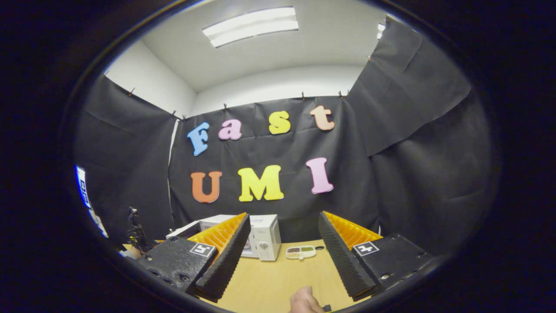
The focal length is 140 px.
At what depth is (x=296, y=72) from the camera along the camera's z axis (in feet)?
5.73

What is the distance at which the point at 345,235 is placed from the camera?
0.10 meters

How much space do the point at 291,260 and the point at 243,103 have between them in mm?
1548

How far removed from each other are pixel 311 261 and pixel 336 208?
50.6cm

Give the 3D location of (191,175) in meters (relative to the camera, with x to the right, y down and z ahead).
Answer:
(-0.767, 0.158, 1.037)

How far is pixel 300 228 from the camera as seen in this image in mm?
874

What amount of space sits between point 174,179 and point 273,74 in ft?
6.77

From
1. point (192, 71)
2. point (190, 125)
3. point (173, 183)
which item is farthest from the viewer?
point (192, 71)

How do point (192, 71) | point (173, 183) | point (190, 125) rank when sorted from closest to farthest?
point (173, 183), point (190, 125), point (192, 71)

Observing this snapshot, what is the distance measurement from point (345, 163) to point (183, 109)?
2.31 m

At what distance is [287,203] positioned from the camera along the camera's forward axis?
962 mm

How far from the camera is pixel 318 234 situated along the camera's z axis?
840 millimetres

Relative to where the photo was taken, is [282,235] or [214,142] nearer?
[282,235]

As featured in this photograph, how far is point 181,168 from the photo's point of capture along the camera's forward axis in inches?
40.65

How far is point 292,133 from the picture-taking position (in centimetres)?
113.8

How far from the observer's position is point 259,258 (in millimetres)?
512

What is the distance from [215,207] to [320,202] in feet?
2.71

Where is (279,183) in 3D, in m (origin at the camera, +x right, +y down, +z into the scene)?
(0.008, 0.203, 1.032)

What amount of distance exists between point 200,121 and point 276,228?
128.6 cm

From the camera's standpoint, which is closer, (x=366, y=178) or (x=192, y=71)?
(x=366, y=178)

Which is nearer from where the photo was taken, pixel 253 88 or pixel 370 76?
pixel 370 76

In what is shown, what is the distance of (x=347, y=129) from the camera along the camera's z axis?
41.73 inches

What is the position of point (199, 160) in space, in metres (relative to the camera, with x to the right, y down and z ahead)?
(-0.716, 0.011, 1.101)
